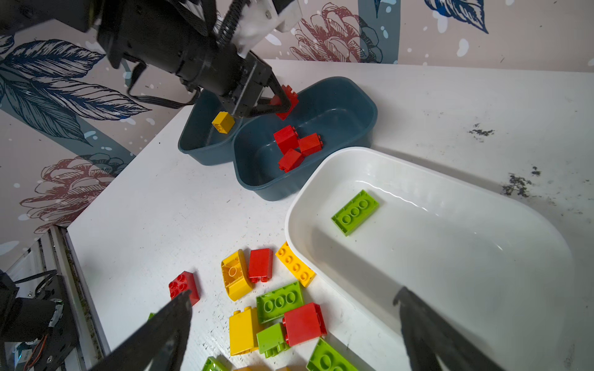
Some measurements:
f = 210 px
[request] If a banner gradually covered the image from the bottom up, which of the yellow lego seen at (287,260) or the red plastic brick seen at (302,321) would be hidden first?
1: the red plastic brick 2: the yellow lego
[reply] 1
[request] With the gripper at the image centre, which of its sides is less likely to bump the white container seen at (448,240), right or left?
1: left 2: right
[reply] 1
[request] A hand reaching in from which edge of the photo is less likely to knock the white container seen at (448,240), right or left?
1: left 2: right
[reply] 1
